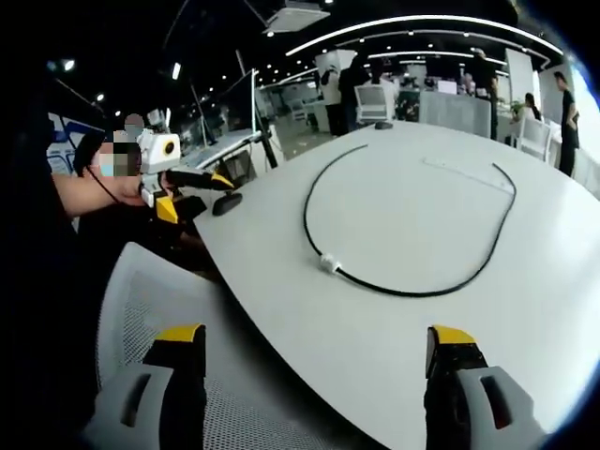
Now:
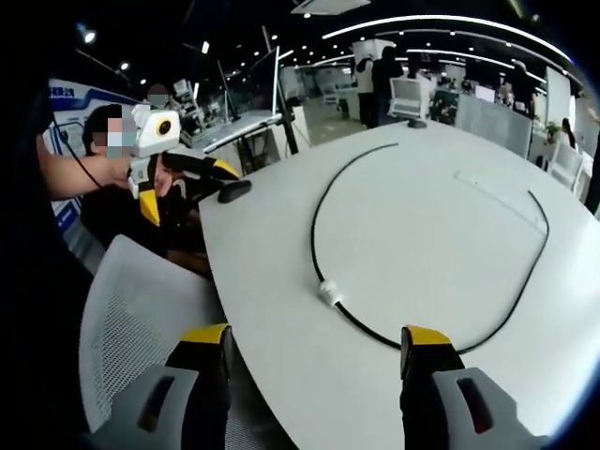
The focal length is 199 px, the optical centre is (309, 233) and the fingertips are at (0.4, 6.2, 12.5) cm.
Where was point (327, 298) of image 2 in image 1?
[328, 267]
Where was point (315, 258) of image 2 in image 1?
[311, 240]
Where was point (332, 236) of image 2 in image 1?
[323, 223]
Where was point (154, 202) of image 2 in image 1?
[171, 205]
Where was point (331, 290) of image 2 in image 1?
[329, 260]
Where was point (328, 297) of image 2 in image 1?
[329, 266]
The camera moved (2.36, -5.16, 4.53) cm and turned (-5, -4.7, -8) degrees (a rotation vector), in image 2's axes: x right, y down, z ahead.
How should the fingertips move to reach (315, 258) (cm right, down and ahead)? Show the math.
Same point in image 1: (311, 240)
Lens distortion: small
Corrected for the turn = (311, 240) rotated by (5, 4.7, 8) degrees = (328, 224)
Shift in y = 224 − 258 = -34 px
Pixels from centre = 224 − 233 = -9 px
Depth = (focal length × move down − pixels from centre × move ahead) / shift = (199 × (-5.16) − (-9) × 4.53) / (-34) = (-1026.84 − (-40.77)) / (-34) = -986.07 / (-34) = 29.0 cm
Right of the camera = (x − centre x) × depth / focal length = (315 − 309) × 29.0 / 199 = 0.9 cm
Down from the camera = (y − centre y) × depth / focal length = (258 − 233) × 29.0 / 199 = 3.6 cm
Offset = (right, down, depth) − fingertips = (0.9, 3.6, 29.0) − (0.4, 6.2, 12.5) = (0.5, -2.6, 16.5) cm
Between the fingers? no
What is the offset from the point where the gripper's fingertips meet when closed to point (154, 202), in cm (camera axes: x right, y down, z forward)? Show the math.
Same point in image 1: (171, 205)
Lens distortion: too large to triangulate
Estimated depth ≈ 18.8 cm
Right of the camera ≈ -19.1 cm
Down from the camera ≈ -3.9 cm
Offset = (right, down, depth) − fingertips = (-19.1, -3.9, 18.8) − (0.4, 6.2, 12.5) = (-19.5, -10.1, 6.3) cm
Between the fingers? no
